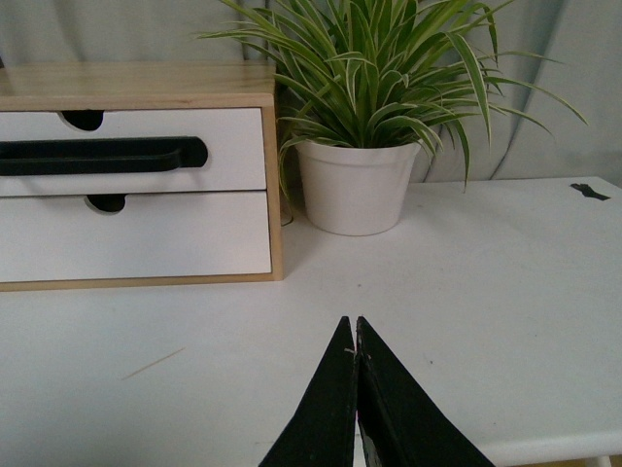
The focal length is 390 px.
[request] Compute the depth of the spot at pixel column 496, row 264 in camera coordinates. (in inches) Answer in a sentence.
[reply] That's 18.8 inches.
[request] Let me know the depth of the spot at pixel column 440, row 376. (in inches) Tell me briefly.
[reply] Around 13.1 inches.
[request] Roughly how far is the spot at pixel column 265, row 143 from the spot at pixel column 496, row 264 in the actual scene in inches? Tell me briefly.
[reply] Roughly 12.6 inches in a straight line.
[request] The spot at pixel column 113, row 452 and the spot at pixel column 265, row 143: which one is nearer to the camera? Answer in a sentence.
[reply] Pretty sure it's the spot at pixel column 113, row 452.
[request] Distance of the spot at pixel column 212, row 197 from the lens in inches? Answer in a sentence.
[reply] It's roughly 15.1 inches from the lens.
[request] Please compute the straight-line distance between the spot at pixel column 113, row 452 and the spot at pixel column 212, row 197. (in inches) Answer in a sentence.
[reply] My estimate is 8.9 inches.
[request] Tell me if the spot at pixel column 6, row 228 is beyond 32 inches from the camera.
[reply] no
[request] depth from camera for the spot at pixel column 207, row 336
(in inches) Tell me briefly.
[reply] Somewhere near 14.8 inches.
